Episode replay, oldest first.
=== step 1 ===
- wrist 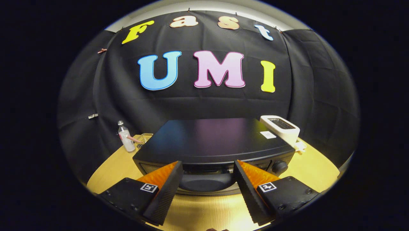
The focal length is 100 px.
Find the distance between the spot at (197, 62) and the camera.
58.8 cm
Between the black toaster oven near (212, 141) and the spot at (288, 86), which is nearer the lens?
The black toaster oven near (212, 141)
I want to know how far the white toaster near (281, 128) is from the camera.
31.7 cm
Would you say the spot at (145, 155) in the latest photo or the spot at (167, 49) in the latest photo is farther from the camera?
The spot at (167, 49) in the latest photo
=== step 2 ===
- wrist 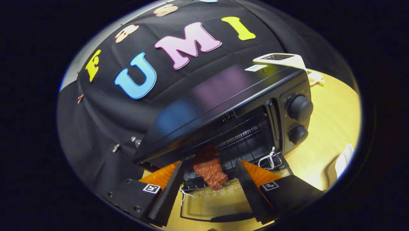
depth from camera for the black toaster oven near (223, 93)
13.6 cm
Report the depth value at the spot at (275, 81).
8.6 cm
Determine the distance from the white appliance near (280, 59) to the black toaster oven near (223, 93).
27.5 cm
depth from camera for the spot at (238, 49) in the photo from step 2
51.2 cm
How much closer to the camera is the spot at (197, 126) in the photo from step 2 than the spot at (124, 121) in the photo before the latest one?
49.8 cm
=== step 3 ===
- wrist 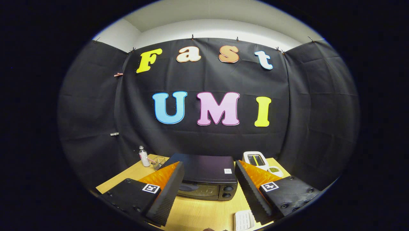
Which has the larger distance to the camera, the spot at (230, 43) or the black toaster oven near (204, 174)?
The spot at (230, 43)
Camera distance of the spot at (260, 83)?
83.4 cm
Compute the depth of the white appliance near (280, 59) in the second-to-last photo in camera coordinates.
20.9 cm
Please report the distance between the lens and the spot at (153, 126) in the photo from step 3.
85.6 cm
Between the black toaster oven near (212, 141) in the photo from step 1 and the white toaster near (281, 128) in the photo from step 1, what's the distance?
28.4 cm
